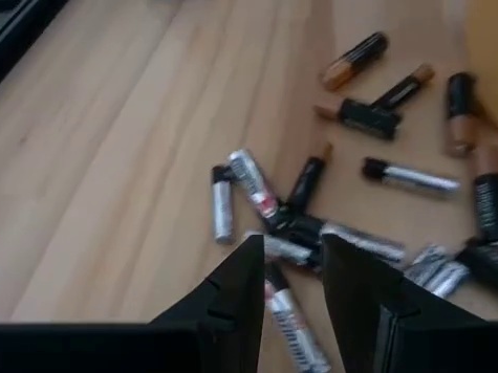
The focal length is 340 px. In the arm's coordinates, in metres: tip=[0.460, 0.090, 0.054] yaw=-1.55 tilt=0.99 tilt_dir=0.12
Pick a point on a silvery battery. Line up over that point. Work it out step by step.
Silvery battery: pixel (285, 313)
Spot straight below the gripper: (297, 295)
Error right in the image ≈ -0.005 m
Error up in the image ≈ -0.008 m
Image right, in the arm's axes = (cos(yaw), sin(yaw)) = (cos(-1.55), sin(-1.55)) = (0.021, -1.000)
Image up, in the arm's axes = (-sin(yaw), cos(yaw)) = (1.000, 0.021)
Move = error right · image right + error up · image up = -0.005 · (0.021, -1.000) + (-0.008) · (1.000, 0.021) = (-0.008, 0.005) m
Goal = tip + move = (0.460, 0.090) + (-0.008, 0.005) = (0.452, 0.095) m
Distance to move = √((-0.008)² + 0.005²) = 0.009 m
Lined up already (within 0.02 m)? 0.009 < 0.02, so yes
